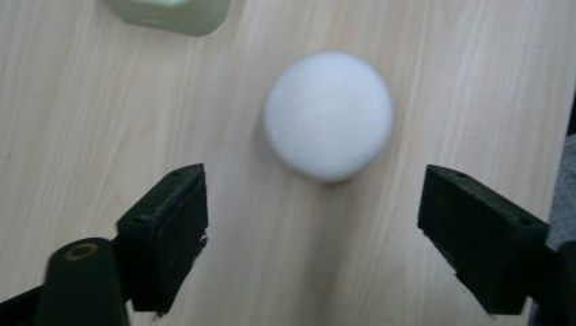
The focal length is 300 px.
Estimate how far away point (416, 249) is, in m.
0.167
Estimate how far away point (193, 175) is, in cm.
8.5
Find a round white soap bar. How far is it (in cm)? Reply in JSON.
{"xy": [329, 102], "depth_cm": 14.1}
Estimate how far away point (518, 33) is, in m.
0.165
